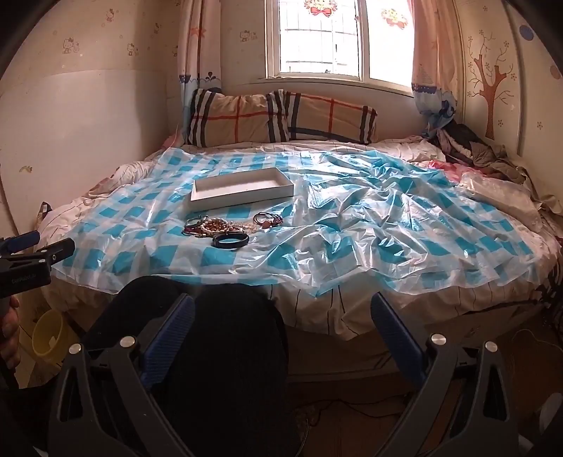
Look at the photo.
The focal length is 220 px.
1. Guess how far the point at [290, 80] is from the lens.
Around 1.039 meters.
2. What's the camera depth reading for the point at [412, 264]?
Around 0.257 meters.
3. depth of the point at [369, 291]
Around 0.252 meters.
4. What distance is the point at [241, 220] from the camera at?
Around 0.431 meters.
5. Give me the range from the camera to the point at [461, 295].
Around 0.220 meters.
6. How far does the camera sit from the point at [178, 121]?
Around 1.323 meters.
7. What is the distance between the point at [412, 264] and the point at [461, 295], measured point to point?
Around 0.095 meters.
